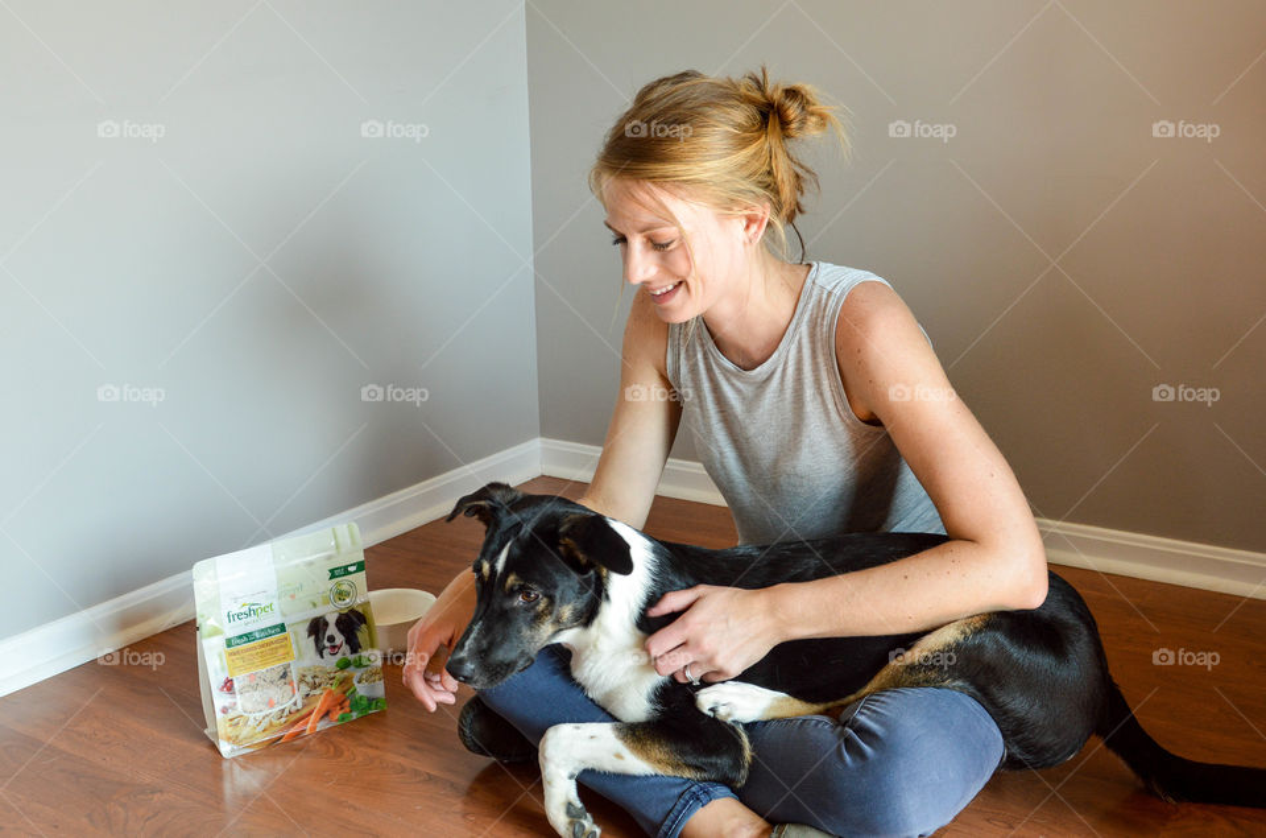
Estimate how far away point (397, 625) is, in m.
2.326
